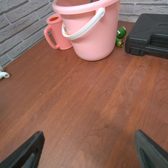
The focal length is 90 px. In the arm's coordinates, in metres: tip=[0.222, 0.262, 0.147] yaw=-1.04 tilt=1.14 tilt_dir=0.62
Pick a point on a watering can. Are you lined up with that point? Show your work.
Watering can: pixel (58, 33)
Where the gripper would land, going straight down: (102, 150)
Error right in the image ≈ -0.158 m
Error up in the image ≈ 0.395 m
Image right, in the arm's axes = (cos(yaw), sin(yaw)) = (cos(-1.04), sin(-1.04)) = (0.506, -0.862)
Image up, in the arm's axes = (-sin(yaw), cos(yaw)) = (0.862, 0.506)
Move = error right × image right + error up × image up = -0.158 × (0.506, -0.862) + 0.395 × (0.862, 0.506) = (0.261, 0.336) m
New position = tip + move = (0.222, 0.262) + (0.261, 0.336) = (0.483, 0.598) m
Length of the move = √(0.261² + 0.336²) = 0.425 m
Lined up (within 0.02 m)? 0.425 ≥ 0.02, so no
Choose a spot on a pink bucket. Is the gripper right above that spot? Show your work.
Pink bucket: pixel (93, 43)
Where the gripper would land, going straight down: (102, 150)
Error right in the image ≈ -0.003 m
Error up in the image ≈ 0.266 m
Image right, in the arm's axes = (cos(yaw), sin(yaw)) = (cos(-1.04), sin(-1.04)) = (0.506, -0.862)
Image up, in the arm's axes = (-sin(yaw), cos(yaw)) = (0.862, 0.506)
Move = error right × image right + error up × image up = -0.003 × (0.506, -0.862) + 0.266 × (0.862, 0.506) = (0.228, 0.137) m
New position = tip + move = (0.222, 0.262) + (0.228, 0.137) = (0.450, 0.399) m
Length of the move = √(0.228² + 0.137²) = 0.266 m
Lined up (within 0.02 m)? 0.266 ≥ 0.02, so no
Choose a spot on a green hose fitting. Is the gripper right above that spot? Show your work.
Green hose fitting: pixel (120, 36)
Where the gripper would land, going straight down: (102, 150)
Error right in the image ≈ 0.109 m
Error up in the image ≈ 0.394 m
Image right, in the arm's axes = (cos(yaw), sin(yaw)) = (cos(-1.04), sin(-1.04)) = (0.506, -0.862)
Image up, in the arm's axes = (-sin(yaw), cos(yaw)) = (0.862, 0.506)
Move = error right × image right + error up × image up = 0.109 × (0.506, -0.862) + 0.394 × (0.862, 0.506) = (0.395, 0.105) m
New position = tip + move = (0.222, 0.262) + (0.395, 0.105) = (0.617, 0.367) m
Length of the move = √(0.395² + 0.105²) = 0.409 m
Lined up (within 0.02 m)? 0.409 ≥ 0.02, so no
